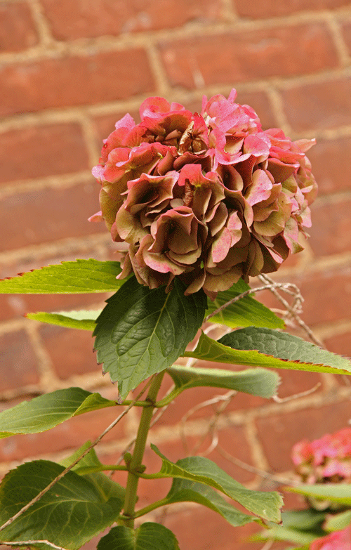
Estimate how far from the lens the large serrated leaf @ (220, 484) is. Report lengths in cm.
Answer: 54.2 centimeters.
